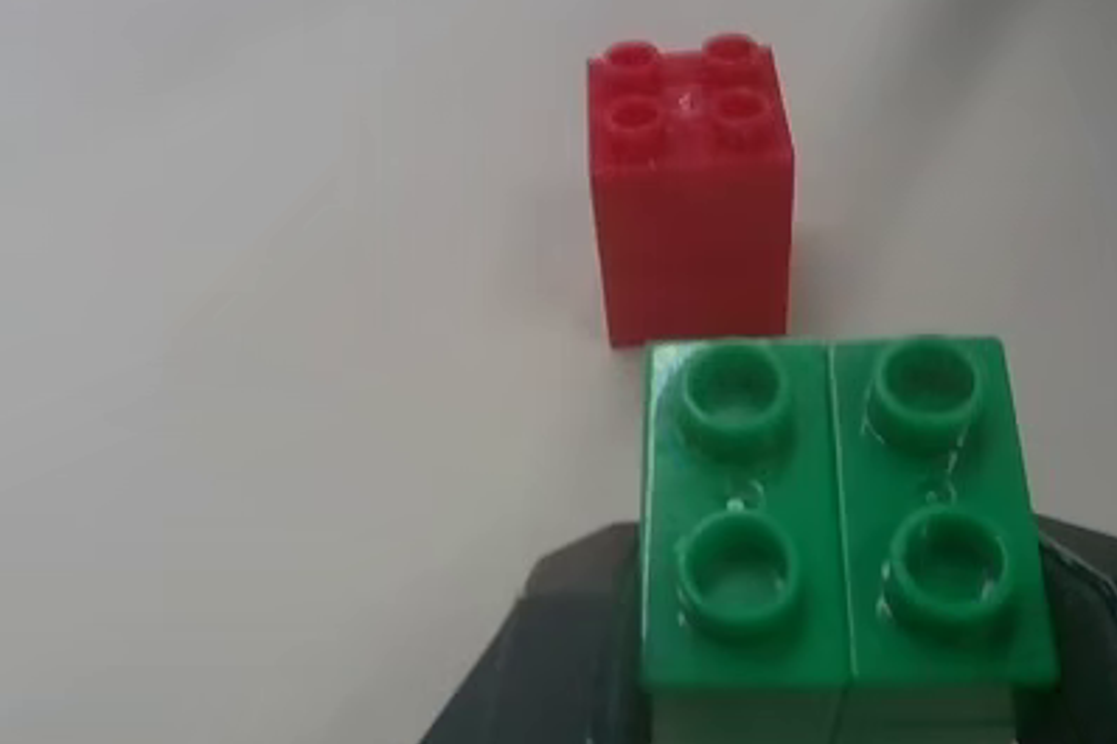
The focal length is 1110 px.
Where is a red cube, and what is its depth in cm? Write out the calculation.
Position in the image: (691, 153)
Edge pixels: (594, 194), (793, 182)
Apparent size = sqrt((793 - 594)**2 + (194 - 182)**2) = 199 px
Real size ~ 2.9 cm
Depth = focal length * real size / apparent size = 1110 * 2.9 / 199 = 16.2 cm
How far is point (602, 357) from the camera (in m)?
0.18
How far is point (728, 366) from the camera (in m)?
0.09
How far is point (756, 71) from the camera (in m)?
0.17
